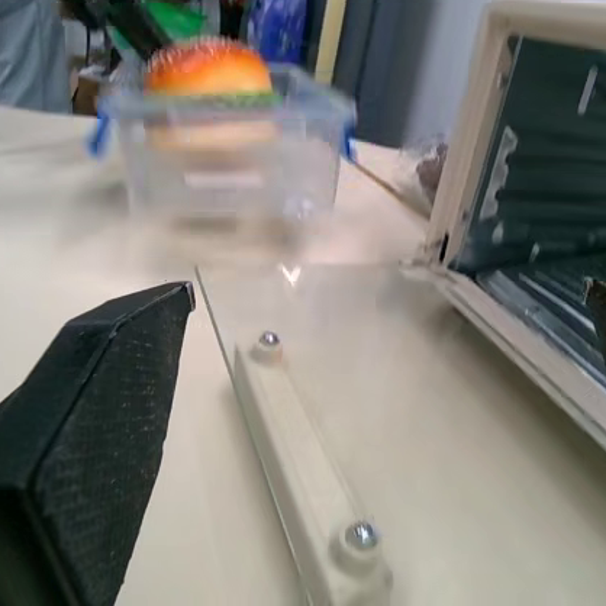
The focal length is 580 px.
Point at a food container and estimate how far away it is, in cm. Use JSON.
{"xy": [203, 155], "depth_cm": 35.4}
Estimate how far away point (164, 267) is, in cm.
37.1
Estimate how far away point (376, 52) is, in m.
1.002
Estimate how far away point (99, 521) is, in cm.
6.6
